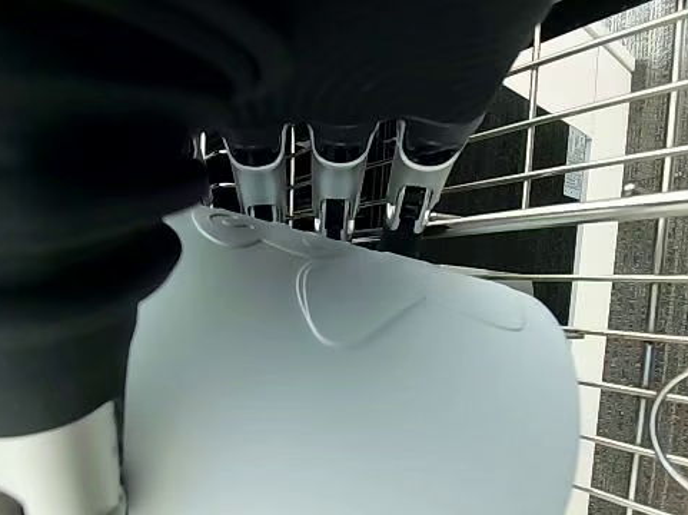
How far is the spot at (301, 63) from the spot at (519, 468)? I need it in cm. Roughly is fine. 10 centimetres
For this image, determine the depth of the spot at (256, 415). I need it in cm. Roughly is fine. 9 centimetres
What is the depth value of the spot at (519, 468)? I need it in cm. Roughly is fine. 11 centimetres
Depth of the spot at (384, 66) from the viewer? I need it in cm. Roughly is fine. 7 centimetres
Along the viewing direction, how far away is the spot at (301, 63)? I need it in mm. 62 millimetres
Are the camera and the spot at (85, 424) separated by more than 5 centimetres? yes
